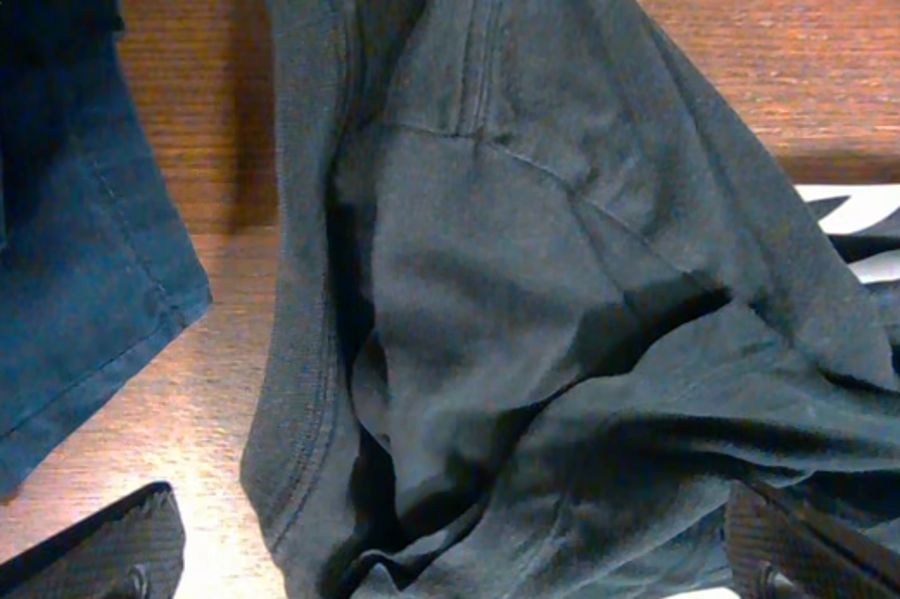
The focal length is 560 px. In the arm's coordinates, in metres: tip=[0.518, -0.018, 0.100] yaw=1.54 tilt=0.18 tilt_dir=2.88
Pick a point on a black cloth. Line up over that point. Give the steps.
Black cloth: pixel (588, 337)
Where the gripper would land: (444, 351)
Offset right in the image ≈ 0.045 m
Offset up in the image ≈ 0.002 m
Image right, in the arm's axes = (cos(yaw), sin(yaw)) = (cos(1.54), sin(1.54)) = (0.031, 1.000)
Image up, in the arm's axes = (-sin(yaw), cos(yaw)) = (-1.000, 0.031)
Move = offset right * image right + offset up * image up = 0.045 * (0.031, 1.000) + 0.002 * (-1.000, 0.031) = (-0.001, 0.045) m
Target = tip + move = (0.518, -0.018) + (-0.001, 0.045) = (0.517, 0.027) m
Length of the move = sqrt((-0.001)^2 + 0.045^2) = 0.045 m
Lined up already (within 0.02 m)? 0.045 >= 0.02, so no
